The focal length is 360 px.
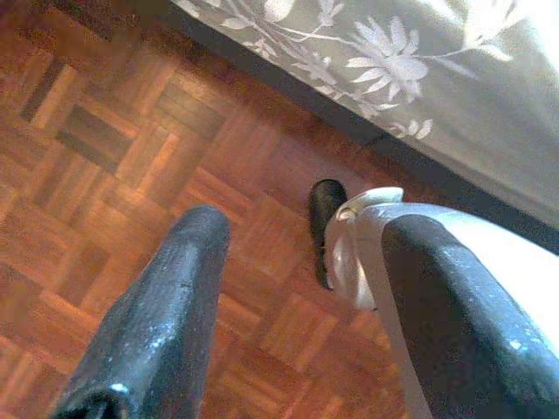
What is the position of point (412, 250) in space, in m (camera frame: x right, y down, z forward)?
(0.032, 0.010, 0.085)

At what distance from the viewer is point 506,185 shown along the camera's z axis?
0.39 metres

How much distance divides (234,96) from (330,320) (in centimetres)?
46.8

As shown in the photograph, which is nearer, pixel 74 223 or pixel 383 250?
pixel 383 250

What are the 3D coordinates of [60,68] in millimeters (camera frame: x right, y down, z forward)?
(-412, -267, 657)

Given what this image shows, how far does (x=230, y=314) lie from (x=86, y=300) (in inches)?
11.31

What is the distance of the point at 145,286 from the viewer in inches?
2.46

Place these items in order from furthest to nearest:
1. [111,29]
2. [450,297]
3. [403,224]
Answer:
[111,29] → [403,224] → [450,297]

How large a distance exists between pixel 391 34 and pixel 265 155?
39.8cm

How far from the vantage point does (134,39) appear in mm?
646

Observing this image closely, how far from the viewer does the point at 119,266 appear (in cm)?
68.3

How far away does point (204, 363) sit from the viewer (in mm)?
76

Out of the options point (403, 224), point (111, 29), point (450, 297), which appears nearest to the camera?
point (450, 297)

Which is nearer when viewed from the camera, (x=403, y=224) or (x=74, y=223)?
(x=403, y=224)

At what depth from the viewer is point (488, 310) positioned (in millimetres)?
60

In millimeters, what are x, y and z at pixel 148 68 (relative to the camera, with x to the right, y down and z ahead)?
(-245, -264, 651)

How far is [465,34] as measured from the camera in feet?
0.81

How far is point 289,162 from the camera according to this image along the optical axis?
66.0 centimetres

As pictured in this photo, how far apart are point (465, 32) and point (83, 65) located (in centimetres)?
66.2

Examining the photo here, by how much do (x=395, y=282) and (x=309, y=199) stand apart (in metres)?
0.57

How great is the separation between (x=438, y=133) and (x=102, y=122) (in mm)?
590

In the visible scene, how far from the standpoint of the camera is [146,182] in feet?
2.19

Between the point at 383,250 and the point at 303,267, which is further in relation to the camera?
the point at 303,267
